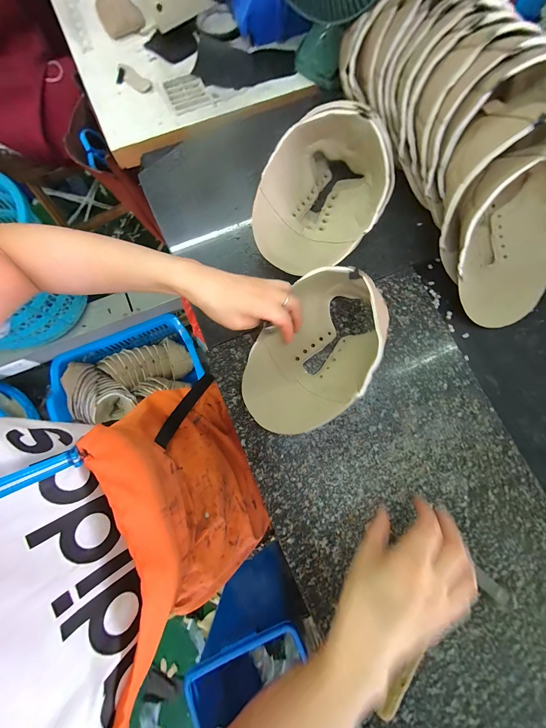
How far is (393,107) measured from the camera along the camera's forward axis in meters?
0.342

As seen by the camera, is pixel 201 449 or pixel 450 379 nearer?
pixel 450 379

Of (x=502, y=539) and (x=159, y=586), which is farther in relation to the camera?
(x=502, y=539)

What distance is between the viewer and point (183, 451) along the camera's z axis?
1.315 feet

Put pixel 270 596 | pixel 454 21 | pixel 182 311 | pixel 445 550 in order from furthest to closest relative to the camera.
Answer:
pixel 182 311
pixel 270 596
pixel 454 21
pixel 445 550

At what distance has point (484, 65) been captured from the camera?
0.272 m

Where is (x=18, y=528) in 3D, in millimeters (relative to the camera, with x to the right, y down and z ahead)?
(-168, 109, 166)

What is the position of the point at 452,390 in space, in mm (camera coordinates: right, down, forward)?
(256, 37, 359)

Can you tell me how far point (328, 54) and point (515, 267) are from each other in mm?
485

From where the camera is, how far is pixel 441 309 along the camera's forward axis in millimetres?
395

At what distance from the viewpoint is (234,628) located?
694 millimetres

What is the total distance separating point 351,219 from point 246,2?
1.459 ft

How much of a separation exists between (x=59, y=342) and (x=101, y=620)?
3.168 ft

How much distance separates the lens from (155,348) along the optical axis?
1.015 meters

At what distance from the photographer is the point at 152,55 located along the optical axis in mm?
478

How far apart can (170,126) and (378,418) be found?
618 mm

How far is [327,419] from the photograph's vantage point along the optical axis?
11.71 inches

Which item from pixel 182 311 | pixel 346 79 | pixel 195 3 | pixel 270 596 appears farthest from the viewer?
pixel 182 311

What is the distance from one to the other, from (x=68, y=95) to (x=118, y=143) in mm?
437

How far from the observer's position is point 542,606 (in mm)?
313

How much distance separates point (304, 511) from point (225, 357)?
0.763 ft

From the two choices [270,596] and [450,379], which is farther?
[270,596]

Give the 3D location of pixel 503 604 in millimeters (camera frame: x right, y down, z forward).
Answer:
(263, 274, 287)
